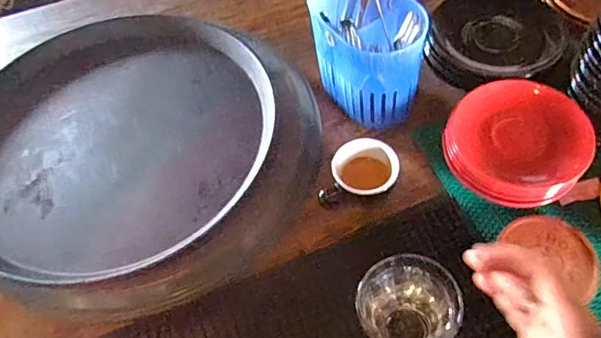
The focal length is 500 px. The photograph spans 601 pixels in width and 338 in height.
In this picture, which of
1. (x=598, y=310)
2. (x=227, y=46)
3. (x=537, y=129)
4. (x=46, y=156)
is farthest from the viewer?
(x=227, y=46)

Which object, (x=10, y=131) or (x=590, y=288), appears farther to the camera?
(x=10, y=131)

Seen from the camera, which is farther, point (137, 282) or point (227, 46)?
point (227, 46)

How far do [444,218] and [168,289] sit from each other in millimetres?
282

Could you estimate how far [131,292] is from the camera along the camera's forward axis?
48.5 centimetres

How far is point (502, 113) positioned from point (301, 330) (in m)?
0.300

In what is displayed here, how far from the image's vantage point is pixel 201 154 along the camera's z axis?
0.536m

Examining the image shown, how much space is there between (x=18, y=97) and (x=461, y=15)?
1.693ft

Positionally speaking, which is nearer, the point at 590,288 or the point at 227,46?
the point at 590,288

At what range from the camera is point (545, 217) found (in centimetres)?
47.3

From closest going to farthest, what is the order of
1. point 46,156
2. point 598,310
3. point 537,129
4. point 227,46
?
point 598,310 < point 537,129 < point 46,156 < point 227,46

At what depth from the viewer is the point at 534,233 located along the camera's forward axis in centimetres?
46.5

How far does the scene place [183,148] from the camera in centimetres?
54.3

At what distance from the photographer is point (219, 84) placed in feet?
1.928

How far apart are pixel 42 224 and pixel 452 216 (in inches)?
15.91

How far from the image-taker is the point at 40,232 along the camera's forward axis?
49.6cm

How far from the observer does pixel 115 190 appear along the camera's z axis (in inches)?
20.25

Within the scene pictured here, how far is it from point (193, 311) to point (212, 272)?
0.069 meters

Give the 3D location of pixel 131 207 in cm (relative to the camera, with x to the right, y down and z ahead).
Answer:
(-16.5, 3.9, 50.3)

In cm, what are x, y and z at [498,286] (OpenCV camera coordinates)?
(16.2, 9.6, 38.8)

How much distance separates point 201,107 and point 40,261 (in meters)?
0.224

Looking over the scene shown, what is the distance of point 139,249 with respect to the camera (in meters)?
0.480

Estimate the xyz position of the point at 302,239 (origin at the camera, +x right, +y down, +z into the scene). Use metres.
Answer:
(0.003, 0.073, 0.510)
